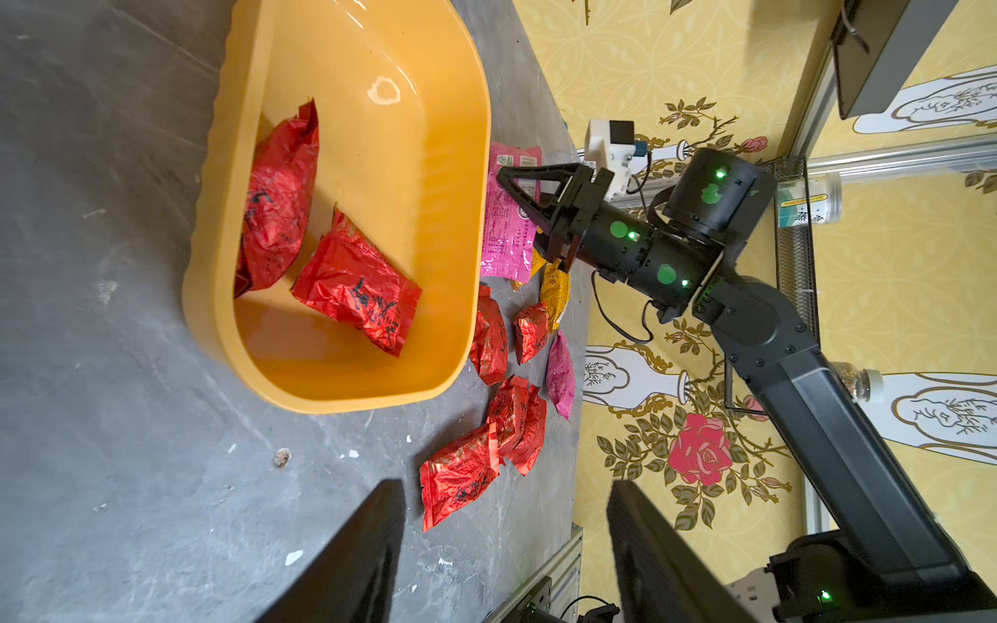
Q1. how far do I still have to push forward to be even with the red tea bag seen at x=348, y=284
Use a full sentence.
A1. The fingertips would draw even with the red tea bag seen at x=348, y=284 after a forward move of 11.7 cm.

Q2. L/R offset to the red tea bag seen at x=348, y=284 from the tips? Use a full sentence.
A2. To be in line with the red tea bag seen at x=348, y=284, the fingertips should slide 8.6 cm to the left.

